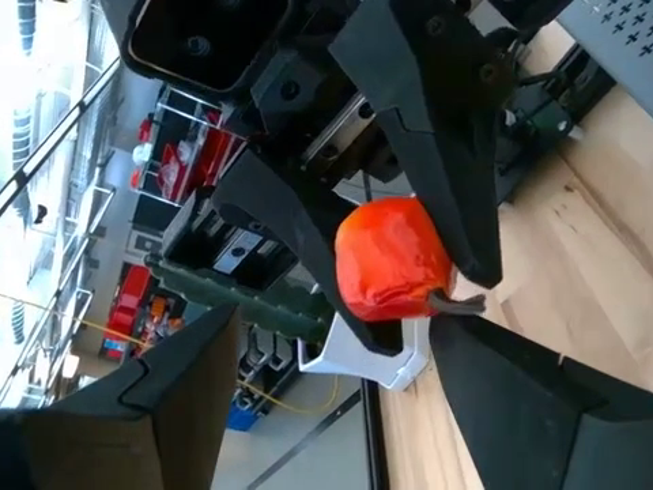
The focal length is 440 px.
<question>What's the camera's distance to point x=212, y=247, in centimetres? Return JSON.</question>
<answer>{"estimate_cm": 18.8}</answer>
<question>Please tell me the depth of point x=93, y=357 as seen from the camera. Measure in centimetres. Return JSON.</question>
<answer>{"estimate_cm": 501.0}</answer>
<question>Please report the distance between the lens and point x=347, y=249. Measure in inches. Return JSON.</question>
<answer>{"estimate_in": 4.1}</answer>
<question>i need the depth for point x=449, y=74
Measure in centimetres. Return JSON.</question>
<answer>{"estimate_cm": 12.7}</answer>
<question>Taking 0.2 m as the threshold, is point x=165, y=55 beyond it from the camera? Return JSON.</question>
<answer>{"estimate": false}</answer>
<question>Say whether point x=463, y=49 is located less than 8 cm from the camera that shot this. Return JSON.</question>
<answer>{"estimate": false}</answer>
